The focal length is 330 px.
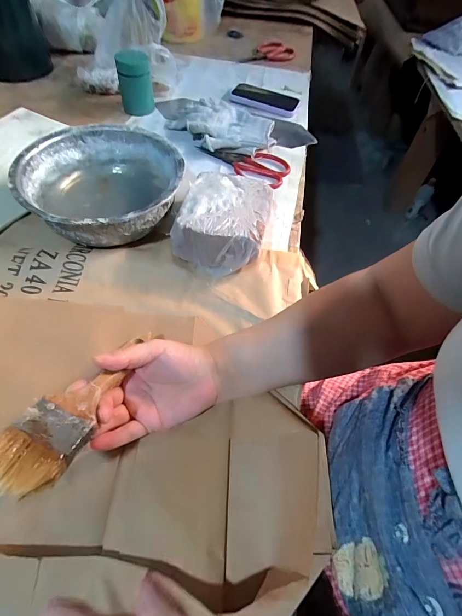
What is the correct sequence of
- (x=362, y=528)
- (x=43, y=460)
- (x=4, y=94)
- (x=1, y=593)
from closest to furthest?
1. (x=43, y=460)
2. (x=1, y=593)
3. (x=362, y=528)
4. (x=4, y=94)

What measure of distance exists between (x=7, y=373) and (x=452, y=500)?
1.350ft

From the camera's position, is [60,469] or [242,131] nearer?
[60,469]

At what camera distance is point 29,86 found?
75.8 centimetres

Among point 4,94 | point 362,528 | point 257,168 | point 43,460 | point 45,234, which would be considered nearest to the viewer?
point 43,460

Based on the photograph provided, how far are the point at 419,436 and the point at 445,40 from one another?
1.690 meters

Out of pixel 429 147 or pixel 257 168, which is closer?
pixel 257 168

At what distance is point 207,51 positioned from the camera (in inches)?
41.90

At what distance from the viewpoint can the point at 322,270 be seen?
1577 millimetres

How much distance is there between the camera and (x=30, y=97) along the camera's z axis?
71.5 centimetres

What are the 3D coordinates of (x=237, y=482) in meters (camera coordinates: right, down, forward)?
(0.006, 0.156, 0.292)

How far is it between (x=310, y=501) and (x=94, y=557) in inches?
6.96

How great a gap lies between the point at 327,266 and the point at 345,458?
1343mm

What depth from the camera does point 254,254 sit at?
0.423 m

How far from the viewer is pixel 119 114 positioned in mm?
684

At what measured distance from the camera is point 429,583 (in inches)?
8.96

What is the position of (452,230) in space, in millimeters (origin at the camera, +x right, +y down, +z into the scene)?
(167, -58, 246)

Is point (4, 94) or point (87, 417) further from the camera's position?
point (4, 94)

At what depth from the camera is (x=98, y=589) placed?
0.237 metres

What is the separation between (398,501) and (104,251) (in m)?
0.428

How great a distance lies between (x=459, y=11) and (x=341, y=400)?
191.7 centimetres

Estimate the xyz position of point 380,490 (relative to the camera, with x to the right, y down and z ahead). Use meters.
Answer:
(0.124, 0.151, 0.270)

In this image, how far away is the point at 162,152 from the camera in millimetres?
499
